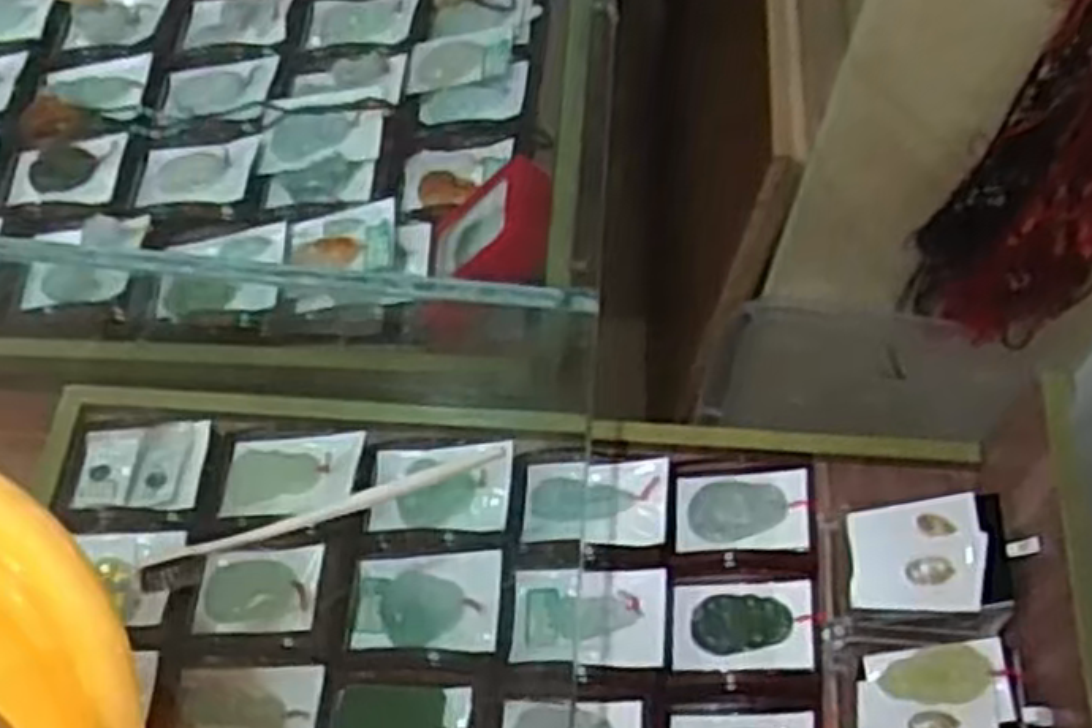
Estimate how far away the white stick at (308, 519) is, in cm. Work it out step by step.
Edge pixels: (144, 574), (511, 450)
Actual size: about 17.3 cm
Size in the image = sqrt((511 - 144)^2 + (574 - 450)^2) = 387 px
Focal length: about 1210 px
Depth = focal length * actual size / size in the image = 1210 * 17.3 / 387 = 54.1 cm
